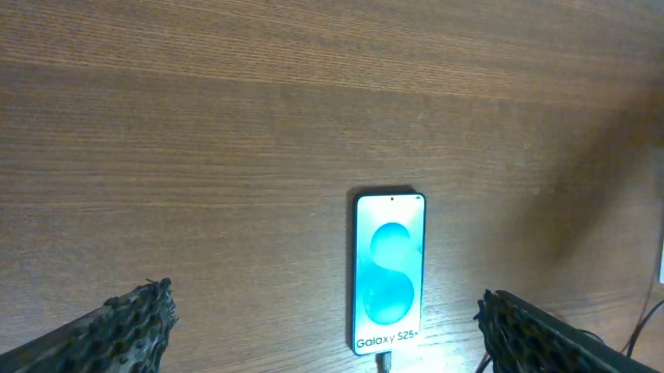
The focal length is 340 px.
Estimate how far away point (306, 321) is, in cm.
31.2
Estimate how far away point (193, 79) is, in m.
0.263
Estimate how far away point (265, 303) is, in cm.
29.7
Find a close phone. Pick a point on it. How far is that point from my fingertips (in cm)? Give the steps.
Where the fingertips would meet: at (329, 306), depth ≈ 9.5 cm
Close phone: at (388, 216), depth ≈ 32.0 cm
Ahead = object depth - fingertip depth = 32.0 - 9.5 = 22.5 cm
Right of the fingertips ≈ 5.4 cm
Down from the fingertips ≈ -0.6 cm
Straight-line distance = sqrt(ahead^2 + right^2 + down^2) = sqrt(22.5^2 + 5.4^2 + (-0.6)^2) = 23.1 cm
